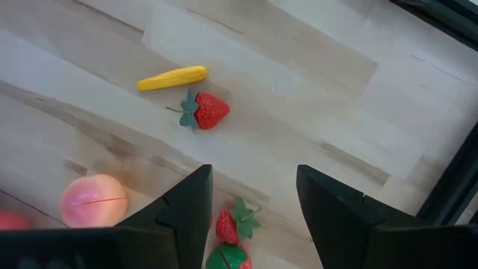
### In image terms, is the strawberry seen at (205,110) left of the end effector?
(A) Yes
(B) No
(A)

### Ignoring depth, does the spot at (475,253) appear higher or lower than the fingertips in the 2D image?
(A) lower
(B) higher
(A)

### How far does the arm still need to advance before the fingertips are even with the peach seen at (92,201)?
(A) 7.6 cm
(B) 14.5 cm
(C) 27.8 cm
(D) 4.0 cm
(A)

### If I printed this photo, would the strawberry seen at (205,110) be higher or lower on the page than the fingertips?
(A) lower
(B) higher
(B)

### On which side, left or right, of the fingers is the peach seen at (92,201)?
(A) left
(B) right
(A)

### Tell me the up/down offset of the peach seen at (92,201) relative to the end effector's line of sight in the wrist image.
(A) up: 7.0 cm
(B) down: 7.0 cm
(B)

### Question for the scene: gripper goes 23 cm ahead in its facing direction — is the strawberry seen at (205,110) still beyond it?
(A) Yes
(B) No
(B)

